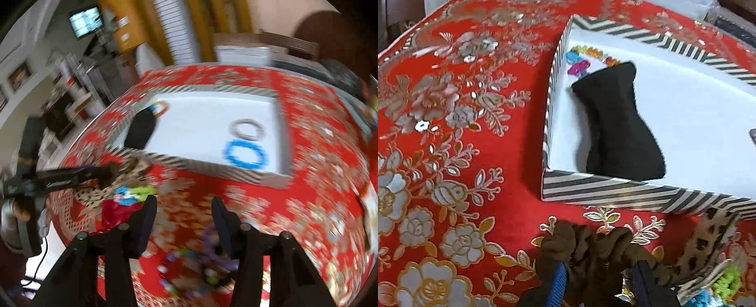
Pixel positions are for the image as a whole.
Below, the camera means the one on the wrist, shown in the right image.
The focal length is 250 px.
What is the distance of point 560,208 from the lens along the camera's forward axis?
0.159m

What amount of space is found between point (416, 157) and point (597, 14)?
0.359 meters

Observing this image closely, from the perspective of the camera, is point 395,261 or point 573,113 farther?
point 573,113

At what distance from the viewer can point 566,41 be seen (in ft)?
0.848

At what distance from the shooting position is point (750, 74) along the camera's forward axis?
28.6 centimetres

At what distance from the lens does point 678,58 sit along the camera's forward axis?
0.965ft

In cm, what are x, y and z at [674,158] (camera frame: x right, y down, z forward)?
(8.9, 0.2, 19.6)

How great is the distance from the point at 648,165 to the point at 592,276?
0.078 metres

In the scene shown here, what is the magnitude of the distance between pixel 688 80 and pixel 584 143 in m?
0.185

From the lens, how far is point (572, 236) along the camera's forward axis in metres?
0.137

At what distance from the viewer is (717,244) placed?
11.4 cm

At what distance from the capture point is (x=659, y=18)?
0.436 m

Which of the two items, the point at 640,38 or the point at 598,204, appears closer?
the point at 598,204

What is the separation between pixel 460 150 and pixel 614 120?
113 millimetres

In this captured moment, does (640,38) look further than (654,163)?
Yes

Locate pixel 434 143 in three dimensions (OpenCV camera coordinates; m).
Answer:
(-0.105, -0.012, 0.179)

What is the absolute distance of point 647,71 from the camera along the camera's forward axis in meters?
0.273
